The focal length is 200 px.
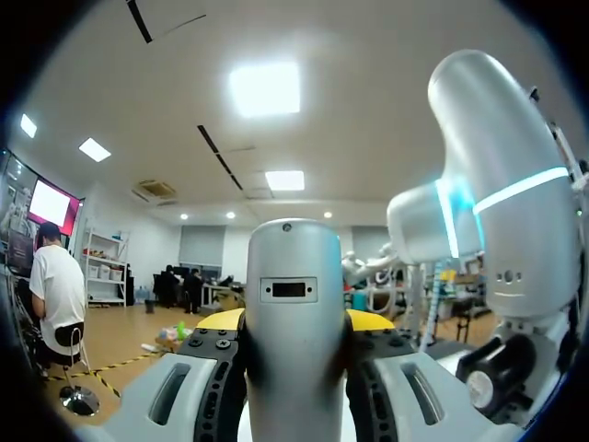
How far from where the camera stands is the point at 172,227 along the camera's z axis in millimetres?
5142

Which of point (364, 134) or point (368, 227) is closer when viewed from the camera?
point (364, 134)

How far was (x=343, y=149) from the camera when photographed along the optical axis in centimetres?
241.4

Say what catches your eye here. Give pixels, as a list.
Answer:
- inspection probe (294,275)

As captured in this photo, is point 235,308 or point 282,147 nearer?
point 282,147

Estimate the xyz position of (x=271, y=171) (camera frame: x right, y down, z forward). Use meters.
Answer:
(-0.427, -0.882, 2.952)

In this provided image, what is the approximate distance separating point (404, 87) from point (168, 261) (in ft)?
21.330

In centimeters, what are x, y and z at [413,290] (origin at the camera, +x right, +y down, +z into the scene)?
(123.0, 67.2, 176.4)

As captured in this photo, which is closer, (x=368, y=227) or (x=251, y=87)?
(x=251, y=87)

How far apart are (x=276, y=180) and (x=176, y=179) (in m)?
1.847

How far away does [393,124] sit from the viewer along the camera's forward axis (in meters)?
1.848

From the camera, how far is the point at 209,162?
101.46 inches

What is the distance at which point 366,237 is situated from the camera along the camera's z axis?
16.911 ft

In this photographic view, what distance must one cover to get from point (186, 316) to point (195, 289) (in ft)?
2.960

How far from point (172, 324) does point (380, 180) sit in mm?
4519

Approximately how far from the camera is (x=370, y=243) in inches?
201.06

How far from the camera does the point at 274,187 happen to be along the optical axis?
11.385 ft

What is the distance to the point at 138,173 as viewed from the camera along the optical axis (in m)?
2.525
